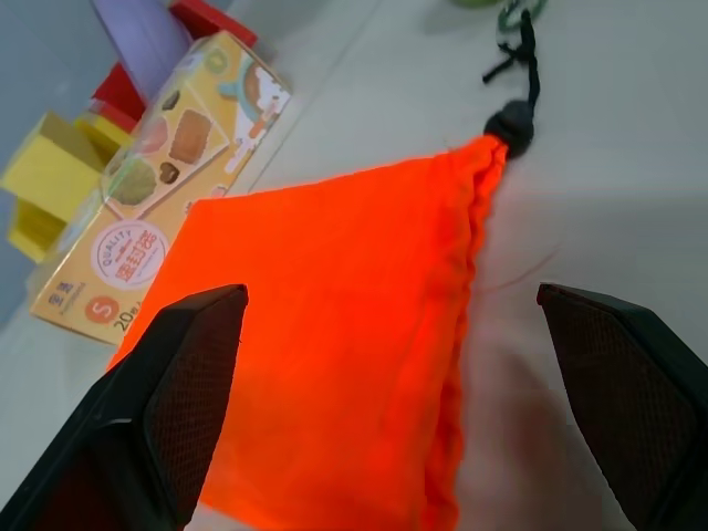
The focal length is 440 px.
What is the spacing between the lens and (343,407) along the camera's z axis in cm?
13.0

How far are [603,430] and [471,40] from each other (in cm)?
18.3

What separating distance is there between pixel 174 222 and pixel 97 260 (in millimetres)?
51

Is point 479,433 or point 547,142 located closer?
point 479,433

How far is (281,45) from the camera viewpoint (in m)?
0.373

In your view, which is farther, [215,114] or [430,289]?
[215,114]

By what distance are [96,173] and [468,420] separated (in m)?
0.338

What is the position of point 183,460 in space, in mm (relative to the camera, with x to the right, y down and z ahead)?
(-27, 30, 68)

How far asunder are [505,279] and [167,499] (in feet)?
0.347

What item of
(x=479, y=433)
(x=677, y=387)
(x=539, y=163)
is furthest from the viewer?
(x=539, y=163)

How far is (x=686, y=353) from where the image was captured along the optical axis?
0.218ft

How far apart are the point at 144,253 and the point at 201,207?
68 millimetres

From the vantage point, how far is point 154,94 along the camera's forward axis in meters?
0.325

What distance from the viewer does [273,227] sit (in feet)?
0.661

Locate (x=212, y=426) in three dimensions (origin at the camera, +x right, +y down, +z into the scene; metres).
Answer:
(-0.026, 0.030, 0.081)

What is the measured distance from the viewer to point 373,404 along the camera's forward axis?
0.410 ft

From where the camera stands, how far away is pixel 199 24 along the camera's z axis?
35.2 centimetres

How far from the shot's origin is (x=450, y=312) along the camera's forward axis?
0.129 meters

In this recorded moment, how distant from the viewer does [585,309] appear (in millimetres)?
85

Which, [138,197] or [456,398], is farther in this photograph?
[138,197]

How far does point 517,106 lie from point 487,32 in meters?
0.066

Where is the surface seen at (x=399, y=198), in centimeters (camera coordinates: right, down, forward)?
(1.7, -2.6, 16.2)

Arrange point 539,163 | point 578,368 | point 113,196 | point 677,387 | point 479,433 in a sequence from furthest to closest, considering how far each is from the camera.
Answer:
point 113,196 > point 539,163 > point 479,433 > point 578,368 > point 677,387
